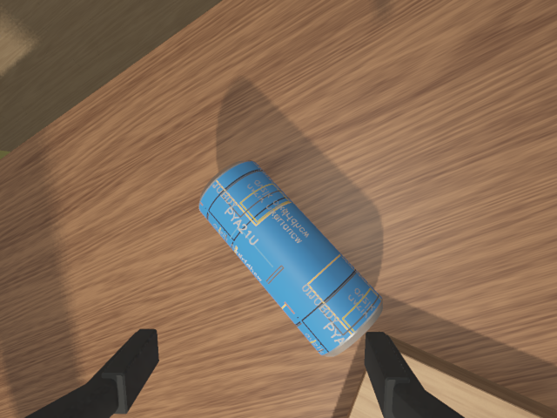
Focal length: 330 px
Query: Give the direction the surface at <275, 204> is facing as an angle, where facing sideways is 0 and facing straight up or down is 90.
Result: About 35 degrees.
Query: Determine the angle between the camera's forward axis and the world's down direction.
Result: About 20 degrees.
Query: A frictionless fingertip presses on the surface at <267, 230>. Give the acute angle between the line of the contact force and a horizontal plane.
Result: About 70 degrees.
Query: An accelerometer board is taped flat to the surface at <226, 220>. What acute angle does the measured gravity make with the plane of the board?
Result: About 73 degrees.
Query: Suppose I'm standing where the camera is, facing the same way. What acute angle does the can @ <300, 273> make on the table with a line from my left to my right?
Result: About 46 degrees.
